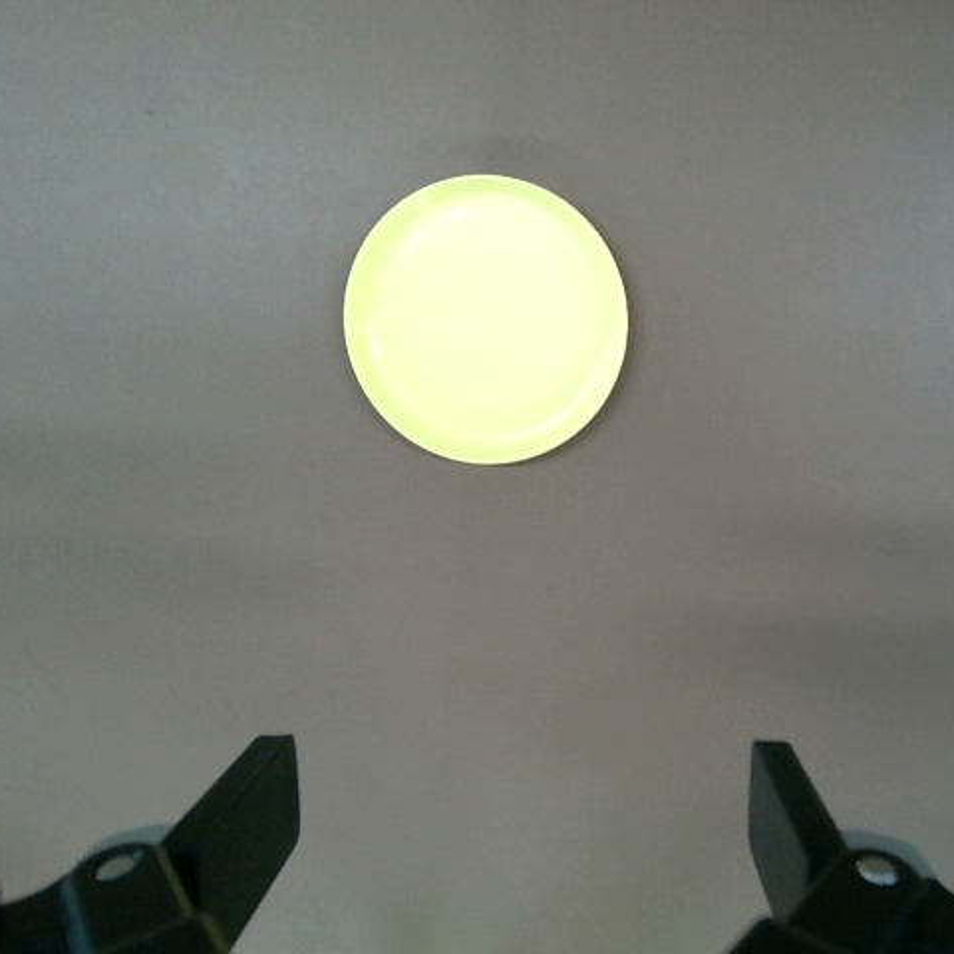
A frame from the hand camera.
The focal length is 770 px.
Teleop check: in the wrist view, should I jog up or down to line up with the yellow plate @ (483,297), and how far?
Up: 5.5in
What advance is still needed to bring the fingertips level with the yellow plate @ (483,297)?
Approx. 14.2in
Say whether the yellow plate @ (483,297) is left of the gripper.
Yep
